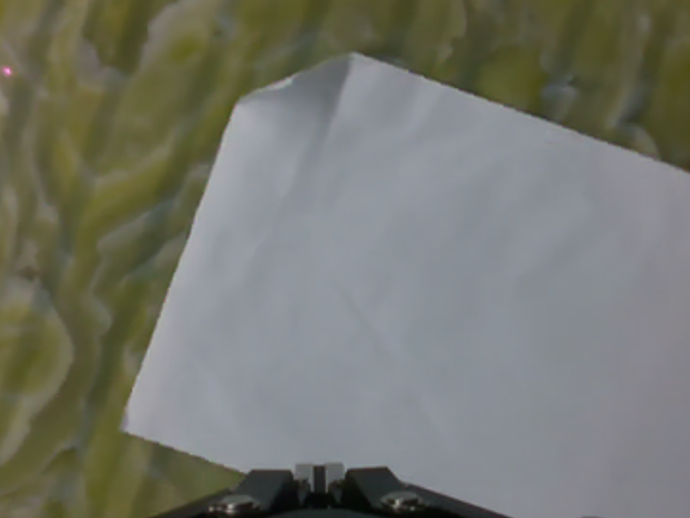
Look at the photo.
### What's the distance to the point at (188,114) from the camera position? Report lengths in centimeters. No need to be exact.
41 centimetres

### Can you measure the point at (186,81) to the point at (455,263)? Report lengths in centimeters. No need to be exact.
15 centimetres

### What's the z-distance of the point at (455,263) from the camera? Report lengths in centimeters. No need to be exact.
42 centimetres

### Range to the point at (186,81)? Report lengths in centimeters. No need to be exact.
41 centimetres

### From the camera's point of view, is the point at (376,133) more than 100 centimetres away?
No

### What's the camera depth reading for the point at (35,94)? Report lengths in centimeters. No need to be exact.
41 centimetres

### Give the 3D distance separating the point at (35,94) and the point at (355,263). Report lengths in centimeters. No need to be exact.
17 centimetres

